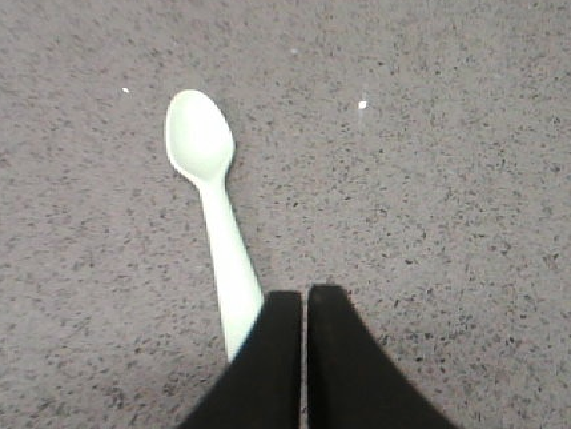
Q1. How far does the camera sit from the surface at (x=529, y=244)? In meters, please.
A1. Depth: 0.316 meters.

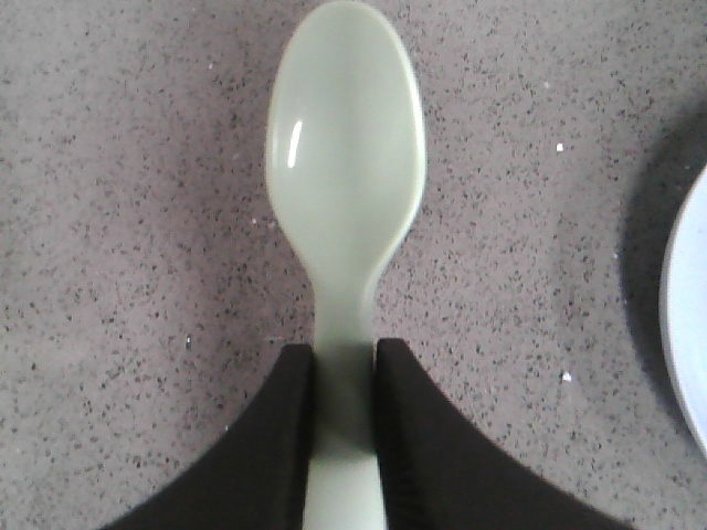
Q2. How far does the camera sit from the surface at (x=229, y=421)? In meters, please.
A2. Depth: 0.251 meters.

